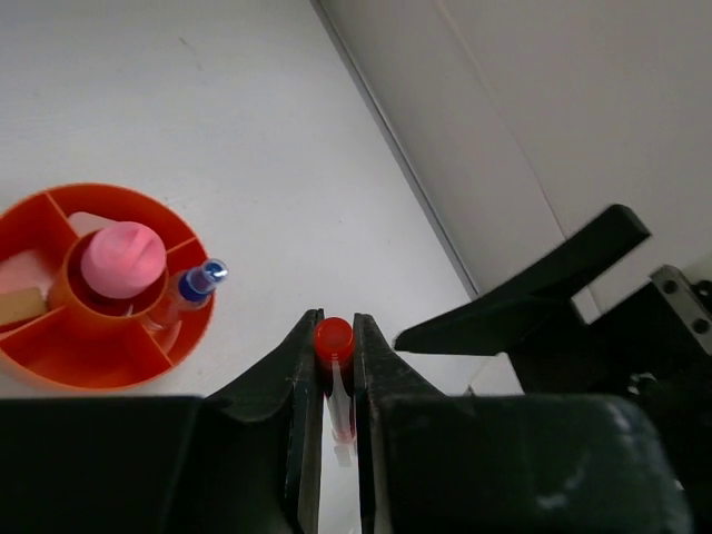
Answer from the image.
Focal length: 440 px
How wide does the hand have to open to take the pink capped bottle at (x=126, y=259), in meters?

0.040 m wide.

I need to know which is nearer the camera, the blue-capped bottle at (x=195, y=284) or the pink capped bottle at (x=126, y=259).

The nearer one is the pink capped bottle.

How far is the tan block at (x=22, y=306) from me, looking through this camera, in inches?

Maybe 12.0 in.

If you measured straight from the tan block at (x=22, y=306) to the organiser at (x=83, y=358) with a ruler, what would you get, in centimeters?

That's roughly 5.6 cm.

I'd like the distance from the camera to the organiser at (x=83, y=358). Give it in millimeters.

329 mm.

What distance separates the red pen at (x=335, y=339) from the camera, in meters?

Close to 0.110 m.

